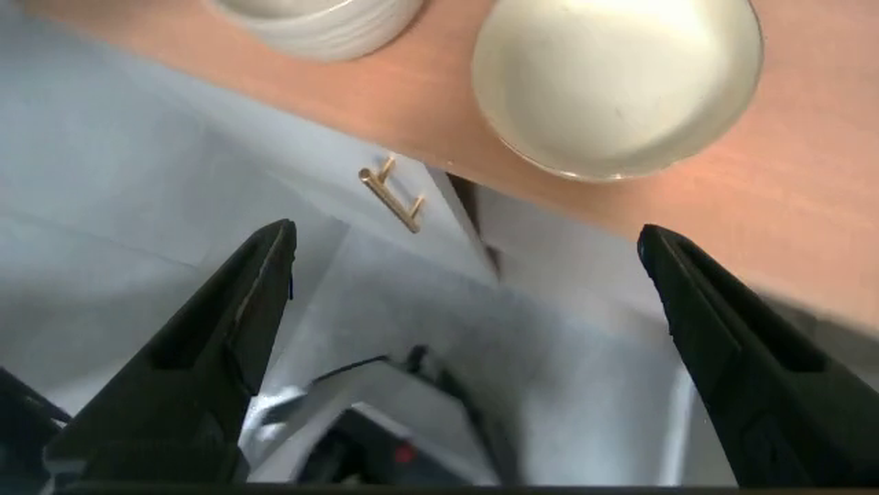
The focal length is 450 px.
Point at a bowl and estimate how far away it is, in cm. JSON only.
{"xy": [614, 80], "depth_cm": 25.1}
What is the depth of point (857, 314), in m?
0.193
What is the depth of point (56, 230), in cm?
49.6
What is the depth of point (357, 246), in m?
1.093
